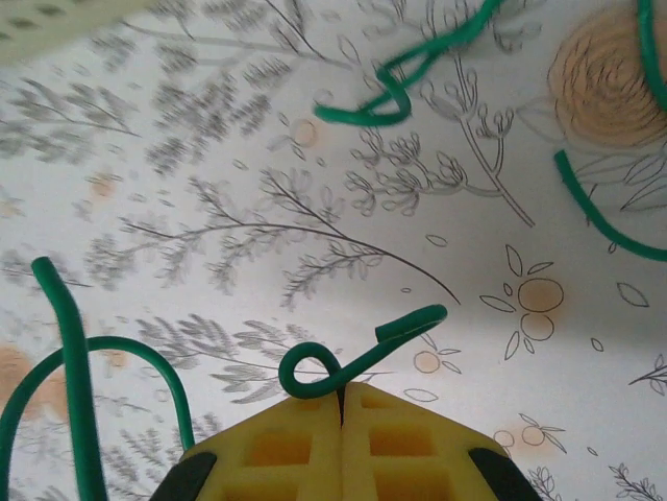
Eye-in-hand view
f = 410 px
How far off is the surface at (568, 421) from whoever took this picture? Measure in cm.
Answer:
12.7 centimeters
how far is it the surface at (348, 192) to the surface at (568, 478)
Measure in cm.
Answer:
11.7 centimeters
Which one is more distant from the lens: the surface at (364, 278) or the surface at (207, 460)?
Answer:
The surface at (364, 278)
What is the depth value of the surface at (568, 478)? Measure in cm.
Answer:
12.9 centimeters
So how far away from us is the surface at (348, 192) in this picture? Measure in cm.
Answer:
14.1 centimeters
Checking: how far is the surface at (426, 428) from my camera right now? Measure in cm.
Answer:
7.0 centimeters
